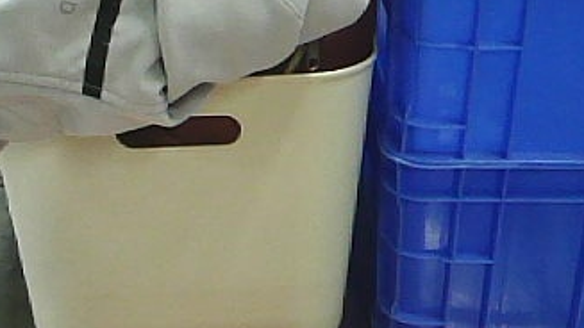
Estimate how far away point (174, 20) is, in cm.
41.9
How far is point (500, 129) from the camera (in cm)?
56.8
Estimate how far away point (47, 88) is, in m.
0.433
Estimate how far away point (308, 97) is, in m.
0.541
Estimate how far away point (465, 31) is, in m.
0.540
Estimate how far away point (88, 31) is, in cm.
42.6
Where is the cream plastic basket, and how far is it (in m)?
(256, 236), 0.586 m
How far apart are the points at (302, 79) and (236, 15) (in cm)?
11.4
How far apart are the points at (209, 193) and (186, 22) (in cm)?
17.0
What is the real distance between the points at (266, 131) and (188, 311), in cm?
14.7
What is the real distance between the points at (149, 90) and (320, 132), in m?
0.152
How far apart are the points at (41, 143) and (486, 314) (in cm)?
33.6
